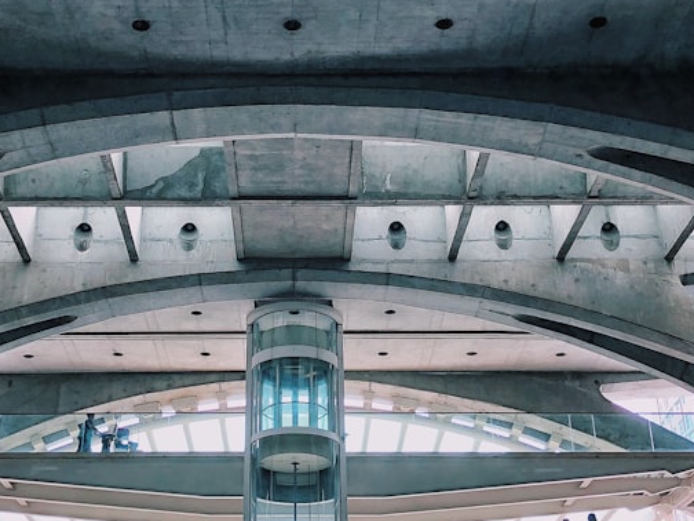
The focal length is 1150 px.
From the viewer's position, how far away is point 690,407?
1356 inches

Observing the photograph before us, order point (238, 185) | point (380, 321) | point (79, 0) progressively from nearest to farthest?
1. point (79, 0)
2. point (238, 185)
3. point (380, 321)

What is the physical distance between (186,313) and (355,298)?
6010mm

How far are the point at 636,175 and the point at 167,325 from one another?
1701 centimetres

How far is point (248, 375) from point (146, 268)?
3.38m

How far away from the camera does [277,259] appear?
2555cm

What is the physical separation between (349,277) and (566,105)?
10.2 m

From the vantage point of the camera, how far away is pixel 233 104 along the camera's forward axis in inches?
637

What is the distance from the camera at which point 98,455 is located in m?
32.0

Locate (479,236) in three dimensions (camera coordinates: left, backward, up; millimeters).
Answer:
(-2984, -26013, 548)

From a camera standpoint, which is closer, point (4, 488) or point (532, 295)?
point (532, 295)

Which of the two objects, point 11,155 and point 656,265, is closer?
point 11,155

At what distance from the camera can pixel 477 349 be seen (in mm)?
33677

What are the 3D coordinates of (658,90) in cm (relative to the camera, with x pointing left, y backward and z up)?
(-441, -1642, 241)

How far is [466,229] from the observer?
25034 mm

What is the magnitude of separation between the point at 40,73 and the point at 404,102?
522cm

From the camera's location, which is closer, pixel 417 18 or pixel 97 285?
pixel 417 18

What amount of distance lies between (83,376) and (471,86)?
2190 cm

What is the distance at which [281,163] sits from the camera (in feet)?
69.4

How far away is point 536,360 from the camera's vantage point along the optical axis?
1373 inches

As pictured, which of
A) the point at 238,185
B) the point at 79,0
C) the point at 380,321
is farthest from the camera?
the point at 380,321

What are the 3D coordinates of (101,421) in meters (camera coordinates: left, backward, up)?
(7.07, -32.72, -4.61)

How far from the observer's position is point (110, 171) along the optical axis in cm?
2181
